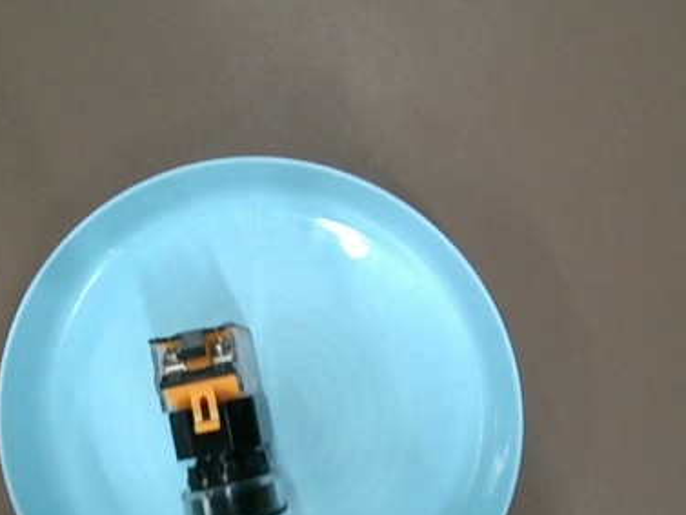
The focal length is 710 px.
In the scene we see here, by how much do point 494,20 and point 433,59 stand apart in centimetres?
2.5

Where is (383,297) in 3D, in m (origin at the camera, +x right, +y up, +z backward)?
(0.014, -0.015, -0.257)

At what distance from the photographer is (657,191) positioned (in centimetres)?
26.0

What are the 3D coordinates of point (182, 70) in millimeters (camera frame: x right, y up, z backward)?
(-60, 69, -266)

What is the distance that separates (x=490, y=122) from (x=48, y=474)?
0.208 m

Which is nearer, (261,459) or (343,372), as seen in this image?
(261,459)

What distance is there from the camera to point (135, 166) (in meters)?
0.265

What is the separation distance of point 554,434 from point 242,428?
116 mm

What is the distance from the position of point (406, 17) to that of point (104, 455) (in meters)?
0.198

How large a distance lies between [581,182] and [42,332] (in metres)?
0.204

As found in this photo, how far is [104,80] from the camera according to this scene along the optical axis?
26.6cm

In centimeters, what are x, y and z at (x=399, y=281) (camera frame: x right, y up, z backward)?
(2.0, -0.9, -25.6)

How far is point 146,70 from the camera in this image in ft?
0.872

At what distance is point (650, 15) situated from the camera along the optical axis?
262mm

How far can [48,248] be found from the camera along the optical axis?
0.265m

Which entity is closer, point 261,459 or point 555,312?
point 261,459

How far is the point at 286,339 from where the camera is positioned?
0.259 metres

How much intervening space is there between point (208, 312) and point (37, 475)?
87 millimetres

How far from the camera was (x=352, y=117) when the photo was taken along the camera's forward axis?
26.4 cm

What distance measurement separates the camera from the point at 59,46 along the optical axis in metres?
0.267
